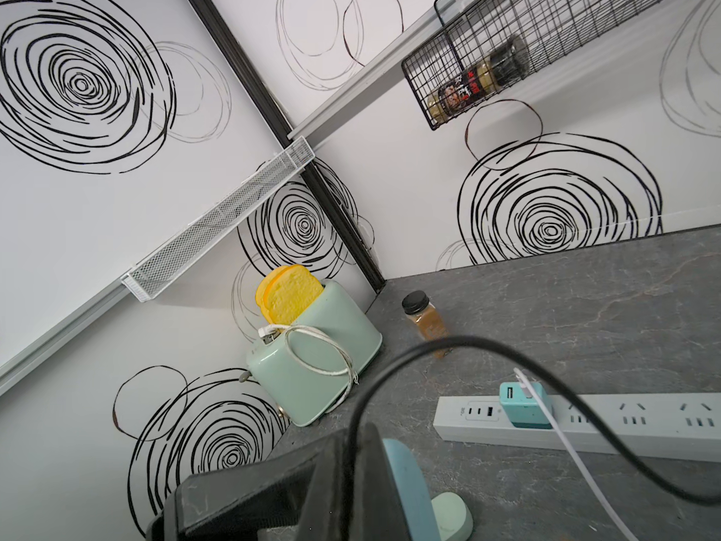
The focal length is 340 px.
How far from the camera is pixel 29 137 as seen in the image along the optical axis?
0.484 metres

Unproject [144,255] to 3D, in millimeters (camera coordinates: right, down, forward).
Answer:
(-391, -25, 580)

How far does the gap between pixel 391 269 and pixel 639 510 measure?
0.623 m

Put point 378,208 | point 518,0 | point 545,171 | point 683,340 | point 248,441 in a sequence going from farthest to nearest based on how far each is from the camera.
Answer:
point 378,208 → point 248,441 → point 545,171 → point 518,0 → point 683,340

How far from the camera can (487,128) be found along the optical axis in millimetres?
614

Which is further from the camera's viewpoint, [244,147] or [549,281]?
[244,147]

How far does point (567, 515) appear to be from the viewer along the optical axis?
0.347 m

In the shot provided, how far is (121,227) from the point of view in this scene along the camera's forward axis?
0.562 meters

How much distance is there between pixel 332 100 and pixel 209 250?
1.225 ft

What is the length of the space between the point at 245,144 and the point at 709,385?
2.705 feet

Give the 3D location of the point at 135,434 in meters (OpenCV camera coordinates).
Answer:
(-0.386, 0.261, 0.542)

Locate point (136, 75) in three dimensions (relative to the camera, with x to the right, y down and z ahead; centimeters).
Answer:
(-42.2, -34.1, 61.0)

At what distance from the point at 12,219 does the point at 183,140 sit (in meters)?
0.310

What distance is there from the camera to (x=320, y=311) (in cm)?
65.4

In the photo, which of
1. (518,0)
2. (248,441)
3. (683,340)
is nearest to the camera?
(683,340)

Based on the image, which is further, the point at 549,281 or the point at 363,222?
the point at 363,222

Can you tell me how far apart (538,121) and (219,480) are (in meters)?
0.628

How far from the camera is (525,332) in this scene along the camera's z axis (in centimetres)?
56.3

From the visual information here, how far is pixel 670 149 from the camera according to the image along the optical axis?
1.656 ft

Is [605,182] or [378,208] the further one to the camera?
[378,208]

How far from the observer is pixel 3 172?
0.459 m

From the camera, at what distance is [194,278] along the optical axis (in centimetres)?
65.3

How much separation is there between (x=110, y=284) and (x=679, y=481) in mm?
743
